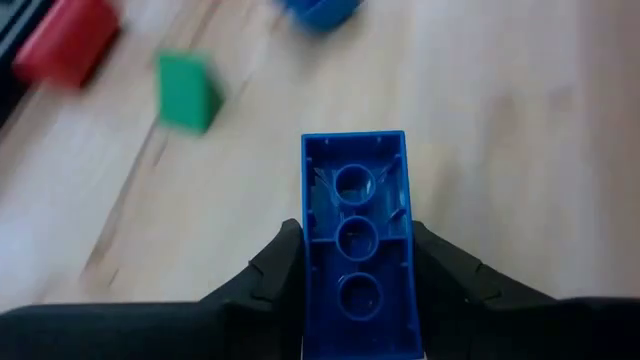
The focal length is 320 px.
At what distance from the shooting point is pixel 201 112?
16.8 cm

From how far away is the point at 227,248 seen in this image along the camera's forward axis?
0.150 meters

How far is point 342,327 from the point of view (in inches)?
3.44

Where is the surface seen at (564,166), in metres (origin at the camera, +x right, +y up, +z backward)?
(0.111, 0.008, -0.148)

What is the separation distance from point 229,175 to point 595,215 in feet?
0.551

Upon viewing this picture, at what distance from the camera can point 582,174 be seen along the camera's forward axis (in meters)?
0.145

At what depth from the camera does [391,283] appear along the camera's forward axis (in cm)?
9.1

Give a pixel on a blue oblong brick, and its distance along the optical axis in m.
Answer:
(355, 240), 0.094 m

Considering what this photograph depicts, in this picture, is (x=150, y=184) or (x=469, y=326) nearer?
(x=469, y=326)

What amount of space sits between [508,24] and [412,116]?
0.274 feet

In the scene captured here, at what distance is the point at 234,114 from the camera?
0.179m

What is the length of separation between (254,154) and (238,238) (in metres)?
0.044

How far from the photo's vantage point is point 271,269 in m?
0.071

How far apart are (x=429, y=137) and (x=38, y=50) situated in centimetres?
21.4

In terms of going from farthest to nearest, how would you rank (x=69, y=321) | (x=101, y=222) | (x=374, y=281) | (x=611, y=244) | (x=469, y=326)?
(x=101, y=222)
(x=611, y=244)
(x=374, y=281)
(x=469, y=326)
(x=69, y=321)

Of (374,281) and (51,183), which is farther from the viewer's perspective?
(51,183)

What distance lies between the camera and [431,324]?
0.261 ft

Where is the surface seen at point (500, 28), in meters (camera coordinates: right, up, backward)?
(0.101, 0.088, -0.182)
